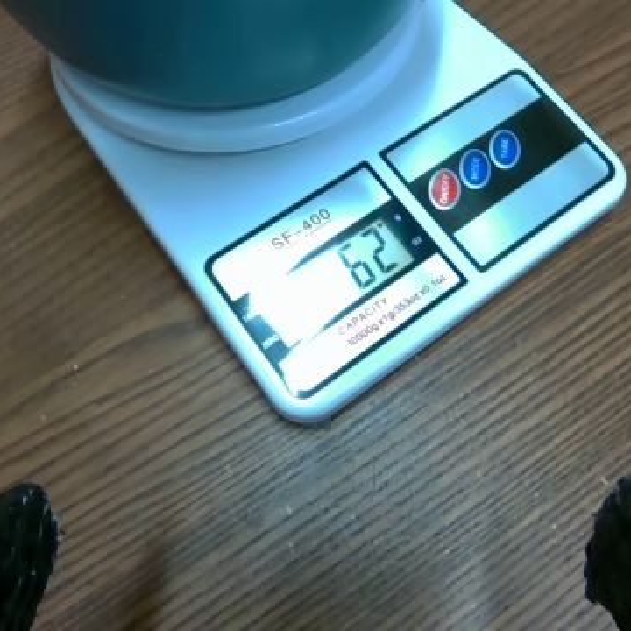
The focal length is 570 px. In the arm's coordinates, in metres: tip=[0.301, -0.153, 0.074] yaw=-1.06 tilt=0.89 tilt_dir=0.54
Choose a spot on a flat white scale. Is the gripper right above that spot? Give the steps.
Flat white scale: at (191, 212)
Where the gripper would land: (338, 545)
Error right in the picture: about -0.049 m
Error up in the picture: about 0.103 m
Picture right, in the arm's axes = (cos(yaw), sin(yaw)) = (cos(-1.06), sin(-1.06)) = (0.489, -0.872)
Picture up, in the arm's axes = (-sin(yaw), cos(yaw)) = (0.872, 0.489)
Move = error right * picture right + error up * picture up = -0.049 * (0.489, -0.872) + 0.103 * (0.872, 0.489) = (0.066, 0.093) m
New position = tip + move = (0.301, -0.153) + (0.066, 0.093) = (0.367, -0.060) m
Distance to move = sqrt(0.066^2 + 0.093^2) = 0.114 m
Lined up (within 0.02 m)? 0.114 >= 0.02, so no
